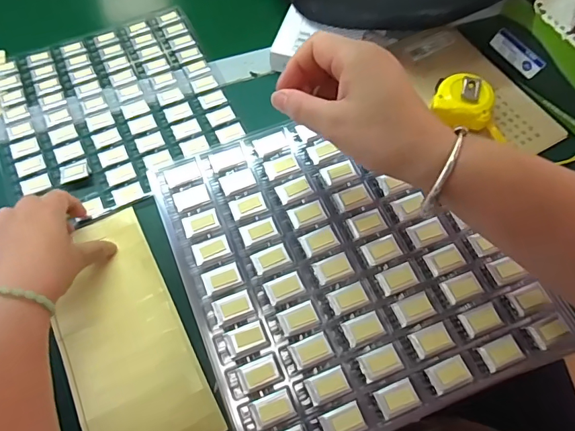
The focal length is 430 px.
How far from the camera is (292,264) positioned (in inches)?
13.68

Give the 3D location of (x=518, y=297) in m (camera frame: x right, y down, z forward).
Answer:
(0.177, 0.064, 0.343)

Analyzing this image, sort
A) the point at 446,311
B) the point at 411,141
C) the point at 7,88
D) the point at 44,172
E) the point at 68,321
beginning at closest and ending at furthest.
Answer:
the point at 411,141 → the point at 446,311 → the point at 68,321 → the point at 44,172 → the point at 7,88

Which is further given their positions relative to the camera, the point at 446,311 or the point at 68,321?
the point at 68,321

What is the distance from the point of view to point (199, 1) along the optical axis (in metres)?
0.685

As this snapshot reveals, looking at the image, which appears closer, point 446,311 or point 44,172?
point 446,311

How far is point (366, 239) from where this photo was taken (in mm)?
360

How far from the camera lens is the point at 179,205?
14.45 inches

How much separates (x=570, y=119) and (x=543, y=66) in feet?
0.212

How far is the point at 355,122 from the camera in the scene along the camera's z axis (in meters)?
0.285

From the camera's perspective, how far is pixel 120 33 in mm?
547

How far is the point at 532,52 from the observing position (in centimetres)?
49.7

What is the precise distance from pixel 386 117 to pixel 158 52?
0.361 meters

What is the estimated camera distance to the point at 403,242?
1.182 feet

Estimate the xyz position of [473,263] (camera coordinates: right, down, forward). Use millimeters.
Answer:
(148, 39, 355)

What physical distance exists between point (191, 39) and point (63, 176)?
23.5cm

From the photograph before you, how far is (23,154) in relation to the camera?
455mm

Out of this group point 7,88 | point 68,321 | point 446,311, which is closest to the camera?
point 446,311

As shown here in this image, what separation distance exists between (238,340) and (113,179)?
0.779ft

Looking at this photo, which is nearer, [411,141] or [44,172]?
[411,141]

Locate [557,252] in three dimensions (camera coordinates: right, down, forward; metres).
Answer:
(0.174, 0.025, 0.292)

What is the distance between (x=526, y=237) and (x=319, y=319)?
15.1 cm

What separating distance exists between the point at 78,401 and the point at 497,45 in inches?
22.80
